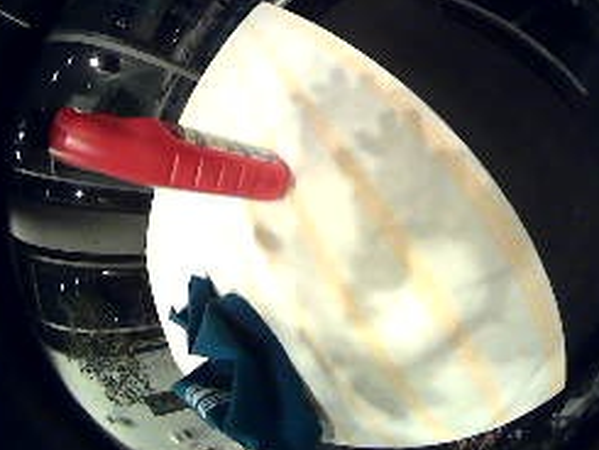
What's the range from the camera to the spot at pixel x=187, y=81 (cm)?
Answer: about 169.7 cm
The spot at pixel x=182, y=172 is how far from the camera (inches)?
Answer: about 4.2 in
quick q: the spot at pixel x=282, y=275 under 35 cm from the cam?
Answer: yes
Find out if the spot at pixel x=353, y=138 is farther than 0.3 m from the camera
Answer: no
